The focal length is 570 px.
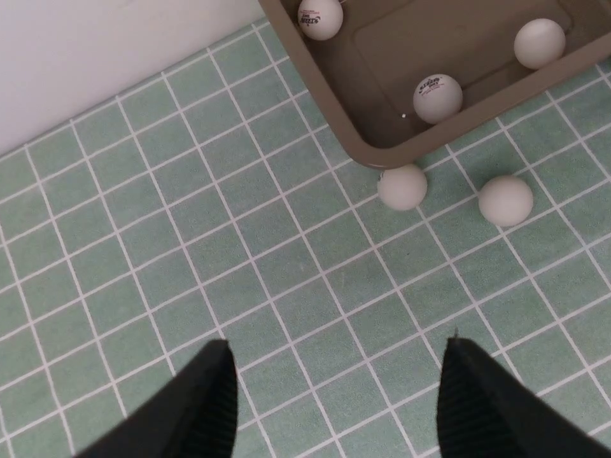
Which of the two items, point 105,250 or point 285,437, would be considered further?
point 105,250

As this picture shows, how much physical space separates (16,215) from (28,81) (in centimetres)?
12.1

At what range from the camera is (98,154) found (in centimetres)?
53.5

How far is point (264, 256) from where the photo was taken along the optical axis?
483 millimetres

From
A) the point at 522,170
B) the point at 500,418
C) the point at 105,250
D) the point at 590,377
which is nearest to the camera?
the point at 500,418

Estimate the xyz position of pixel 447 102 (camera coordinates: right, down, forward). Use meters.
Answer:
(0.114, -0.102, 0.458)

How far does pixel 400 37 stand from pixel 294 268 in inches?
9.05

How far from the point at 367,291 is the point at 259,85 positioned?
0.706 feet

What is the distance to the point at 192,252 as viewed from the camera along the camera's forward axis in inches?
19.45

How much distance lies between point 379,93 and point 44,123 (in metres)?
0.311

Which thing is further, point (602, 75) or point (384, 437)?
point (602, 75)

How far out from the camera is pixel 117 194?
0.521 m

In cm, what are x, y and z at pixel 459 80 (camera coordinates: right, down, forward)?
(13.3, -12.9, 49.8)

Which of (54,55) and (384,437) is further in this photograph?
(54,55)

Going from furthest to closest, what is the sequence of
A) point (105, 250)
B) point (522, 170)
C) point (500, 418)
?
point (105, 250), point (522, 170), point (500, 418)

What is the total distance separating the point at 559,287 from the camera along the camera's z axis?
0.440 metres

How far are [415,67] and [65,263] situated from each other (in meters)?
0.351

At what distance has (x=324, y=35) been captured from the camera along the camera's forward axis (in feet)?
1.668

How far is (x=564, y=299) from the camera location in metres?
0.436

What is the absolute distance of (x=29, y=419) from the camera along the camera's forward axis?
47.4cm

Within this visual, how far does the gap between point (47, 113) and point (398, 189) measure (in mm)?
329

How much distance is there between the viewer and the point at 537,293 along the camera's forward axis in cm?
44.1

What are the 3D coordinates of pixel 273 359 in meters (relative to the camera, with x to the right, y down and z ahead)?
(-0.026, 0.104, 0.458)
